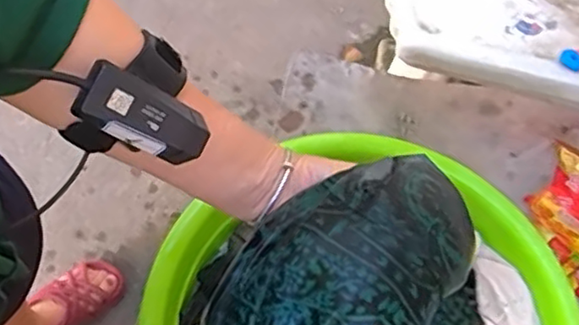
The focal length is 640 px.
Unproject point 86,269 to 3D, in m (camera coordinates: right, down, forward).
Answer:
(-0.418, 0.218, 1.283)

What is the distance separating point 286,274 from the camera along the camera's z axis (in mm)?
357

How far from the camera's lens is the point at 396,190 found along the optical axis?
38.5 centimetres

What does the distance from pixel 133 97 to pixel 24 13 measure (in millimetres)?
68

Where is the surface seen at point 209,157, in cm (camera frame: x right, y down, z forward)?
(-5.2, -0.4, 40.2)

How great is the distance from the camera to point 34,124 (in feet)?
4.792

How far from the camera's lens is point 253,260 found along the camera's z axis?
0.385 m

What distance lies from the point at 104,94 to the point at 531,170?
0.694 m

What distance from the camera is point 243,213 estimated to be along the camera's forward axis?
1.462 ft

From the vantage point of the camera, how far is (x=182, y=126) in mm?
340

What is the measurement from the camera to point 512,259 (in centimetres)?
68.7

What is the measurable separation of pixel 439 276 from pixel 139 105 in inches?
7.51

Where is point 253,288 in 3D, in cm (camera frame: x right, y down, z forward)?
(-2.2, 7.1, 36.7)

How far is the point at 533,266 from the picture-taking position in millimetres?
674

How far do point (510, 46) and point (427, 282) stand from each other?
402 millimetres

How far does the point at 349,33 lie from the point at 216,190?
127.5cm

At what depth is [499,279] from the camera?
0.691 m
